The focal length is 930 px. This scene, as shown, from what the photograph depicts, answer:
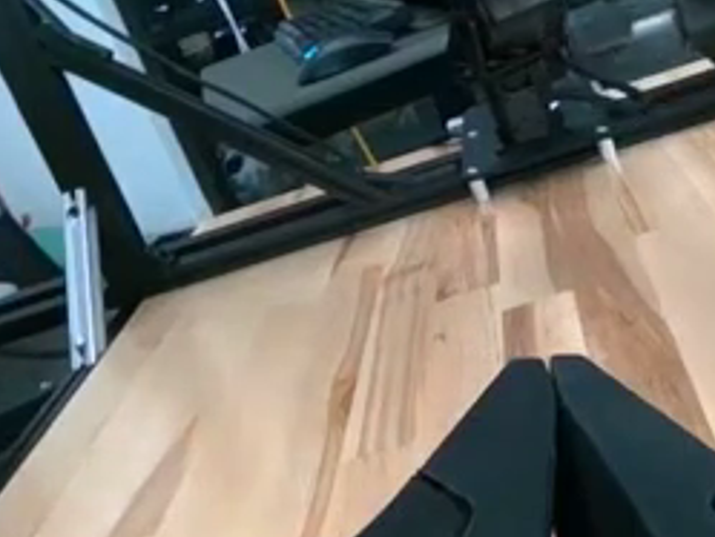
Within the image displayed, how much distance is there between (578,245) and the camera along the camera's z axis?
0.595 meters

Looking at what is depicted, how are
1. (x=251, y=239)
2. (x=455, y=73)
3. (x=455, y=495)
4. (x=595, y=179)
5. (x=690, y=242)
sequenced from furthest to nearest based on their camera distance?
(x=251, y=239) > (x=455, y=73) > (x=595, y=179) > (x=690, y=242) > (x=455, y=495)

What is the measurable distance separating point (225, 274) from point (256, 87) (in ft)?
1.551

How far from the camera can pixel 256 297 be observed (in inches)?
28.82

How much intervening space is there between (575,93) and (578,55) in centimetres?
3.4

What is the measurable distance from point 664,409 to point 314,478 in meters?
0.173

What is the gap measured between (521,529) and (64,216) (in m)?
0.761

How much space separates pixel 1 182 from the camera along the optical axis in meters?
3.571

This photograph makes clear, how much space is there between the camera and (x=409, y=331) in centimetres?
57.5

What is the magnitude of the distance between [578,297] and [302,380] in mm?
171

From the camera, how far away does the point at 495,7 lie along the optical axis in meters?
0.684

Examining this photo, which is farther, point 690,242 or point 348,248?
point 348,248

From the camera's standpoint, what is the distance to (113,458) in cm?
57.0

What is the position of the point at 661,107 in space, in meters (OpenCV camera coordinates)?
(0.249, -0.131, 0.732)

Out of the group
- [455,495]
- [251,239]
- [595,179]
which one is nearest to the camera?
[455,495]

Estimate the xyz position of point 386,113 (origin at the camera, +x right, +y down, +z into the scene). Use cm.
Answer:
(3.8, -18.7, 112.1)

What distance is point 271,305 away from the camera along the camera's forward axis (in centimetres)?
70.6

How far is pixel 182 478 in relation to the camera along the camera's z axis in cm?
51.7

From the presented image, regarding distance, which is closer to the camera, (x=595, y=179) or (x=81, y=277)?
(x=595, y=179)

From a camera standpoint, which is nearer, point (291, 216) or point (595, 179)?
point (595, 179)

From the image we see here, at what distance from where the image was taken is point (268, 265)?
2.604ft

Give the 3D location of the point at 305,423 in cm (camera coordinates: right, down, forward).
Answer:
(-2.6, 8.4, 51.9)

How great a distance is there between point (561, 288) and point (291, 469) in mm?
190
